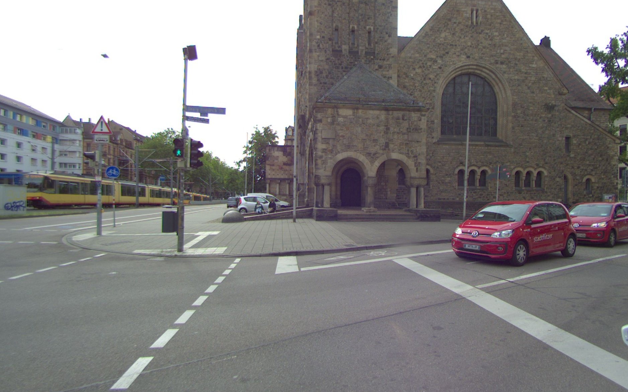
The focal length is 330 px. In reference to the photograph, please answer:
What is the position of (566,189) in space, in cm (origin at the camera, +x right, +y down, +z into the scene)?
(2372, -61, 3062)

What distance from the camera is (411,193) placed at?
20566 mm

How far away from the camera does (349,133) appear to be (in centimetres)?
2006

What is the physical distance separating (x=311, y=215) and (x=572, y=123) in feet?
91.8

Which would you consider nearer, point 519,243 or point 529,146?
point 519,243

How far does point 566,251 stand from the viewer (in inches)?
340

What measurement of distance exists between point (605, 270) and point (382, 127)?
577 inches

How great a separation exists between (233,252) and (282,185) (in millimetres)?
26626

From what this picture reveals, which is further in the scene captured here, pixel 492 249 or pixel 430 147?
pixel 430 147

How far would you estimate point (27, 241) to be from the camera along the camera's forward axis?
35.4 feet

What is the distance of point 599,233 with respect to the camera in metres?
10.6

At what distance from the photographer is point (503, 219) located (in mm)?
7841

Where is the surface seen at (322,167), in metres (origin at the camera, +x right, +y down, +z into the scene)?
(0.48, -1.64, 19.83)

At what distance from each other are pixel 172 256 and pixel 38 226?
11135 millimetres

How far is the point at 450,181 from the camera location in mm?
28171

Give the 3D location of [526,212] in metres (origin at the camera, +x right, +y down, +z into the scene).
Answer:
(5.11, 0.38, 7.88)

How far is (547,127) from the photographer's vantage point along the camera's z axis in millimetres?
29271

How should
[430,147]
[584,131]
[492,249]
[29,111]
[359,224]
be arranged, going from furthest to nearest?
[29,111], [584,131], [430,147], [359,224], [492,249]

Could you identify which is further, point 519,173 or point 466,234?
point 519,173

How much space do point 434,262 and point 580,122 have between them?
108ft

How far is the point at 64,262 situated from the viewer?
25.8 ft

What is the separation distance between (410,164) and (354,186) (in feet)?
22.3

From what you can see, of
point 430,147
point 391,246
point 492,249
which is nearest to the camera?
point 492,249
